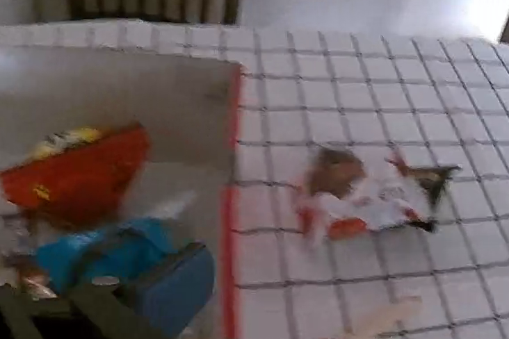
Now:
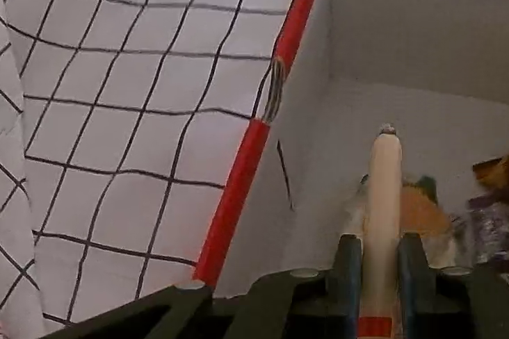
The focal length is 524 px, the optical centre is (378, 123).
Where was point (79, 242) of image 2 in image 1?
out of view
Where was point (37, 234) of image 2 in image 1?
out of view
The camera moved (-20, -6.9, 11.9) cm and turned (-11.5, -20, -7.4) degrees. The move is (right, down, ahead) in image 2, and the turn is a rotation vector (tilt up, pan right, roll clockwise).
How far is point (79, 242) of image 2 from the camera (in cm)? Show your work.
Same point in image 1: out of view, so can't triangulate
Estimated depth ≈ 24.4 cm
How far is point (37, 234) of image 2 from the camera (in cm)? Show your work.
Same point in image 1: out of view, so can't triangulate
Estimated depth ≈ 24.3 cm
